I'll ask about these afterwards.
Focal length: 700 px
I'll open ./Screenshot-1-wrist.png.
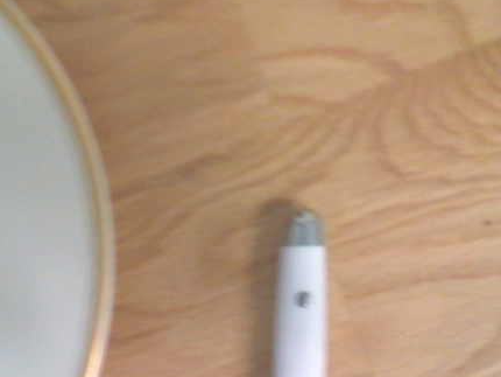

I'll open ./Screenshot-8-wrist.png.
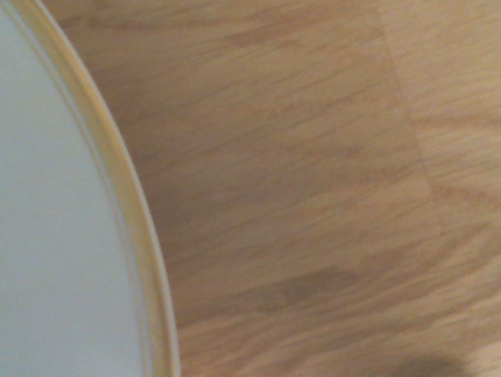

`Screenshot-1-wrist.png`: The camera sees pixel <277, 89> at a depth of twenty-four centimetres.
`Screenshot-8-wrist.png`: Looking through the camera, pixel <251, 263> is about sixteen centimetres away.
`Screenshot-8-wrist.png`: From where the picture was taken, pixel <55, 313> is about thirteen centimetres away.
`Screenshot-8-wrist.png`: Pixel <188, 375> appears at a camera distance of fifteen centimetres.
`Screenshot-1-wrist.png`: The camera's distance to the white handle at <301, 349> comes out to twenty-two centimetres.
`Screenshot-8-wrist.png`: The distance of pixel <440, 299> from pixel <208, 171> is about six centimetres.
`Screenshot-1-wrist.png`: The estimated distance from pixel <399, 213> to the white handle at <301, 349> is six centimetres.
